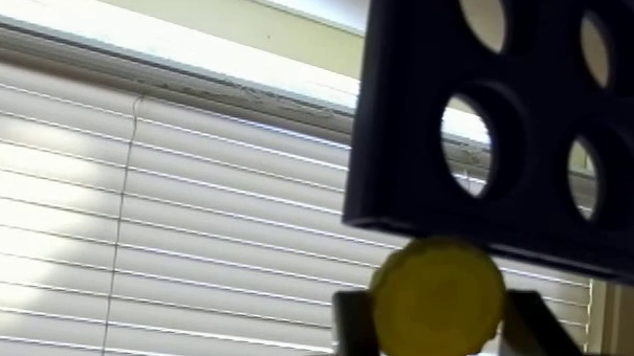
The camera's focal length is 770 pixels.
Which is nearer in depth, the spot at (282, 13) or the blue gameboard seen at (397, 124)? the blue gameboard seen at (397, 124)
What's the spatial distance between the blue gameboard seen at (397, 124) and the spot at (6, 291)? 19.3 inches
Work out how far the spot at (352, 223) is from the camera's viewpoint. 6.1 inches
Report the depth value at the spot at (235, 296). 25.4 inches
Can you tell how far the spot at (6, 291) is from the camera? 22.2 inches
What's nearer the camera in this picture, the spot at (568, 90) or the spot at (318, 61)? the spot at (568, 90)
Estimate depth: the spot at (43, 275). 22.7 inches
